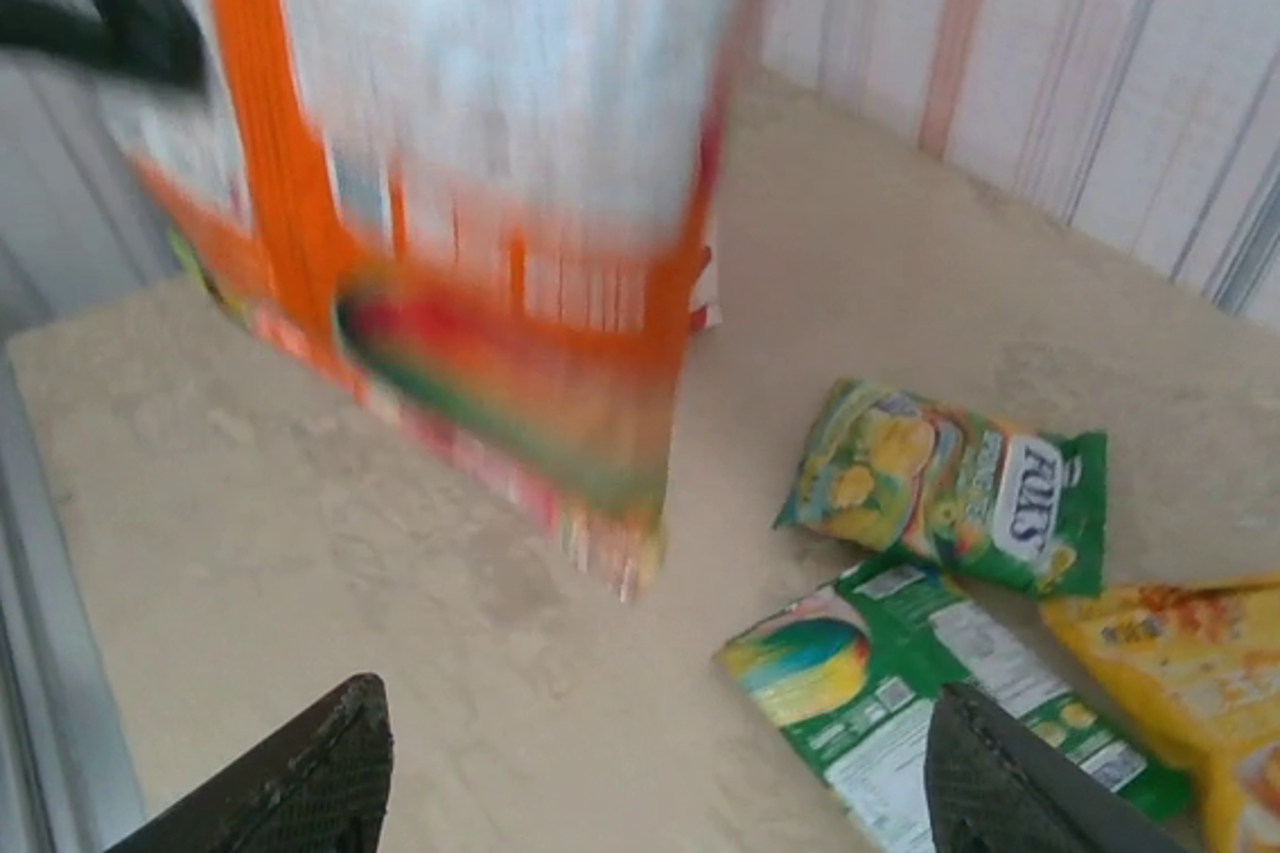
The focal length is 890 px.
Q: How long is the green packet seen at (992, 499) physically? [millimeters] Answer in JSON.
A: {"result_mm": 159}
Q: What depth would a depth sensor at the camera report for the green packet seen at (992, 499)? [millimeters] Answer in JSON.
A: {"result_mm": 469}
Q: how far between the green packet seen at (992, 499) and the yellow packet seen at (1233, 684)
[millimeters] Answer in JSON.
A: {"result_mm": 134}
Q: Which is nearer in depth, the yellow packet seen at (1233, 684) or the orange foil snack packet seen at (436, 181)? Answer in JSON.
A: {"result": "orange foil snack packet"}
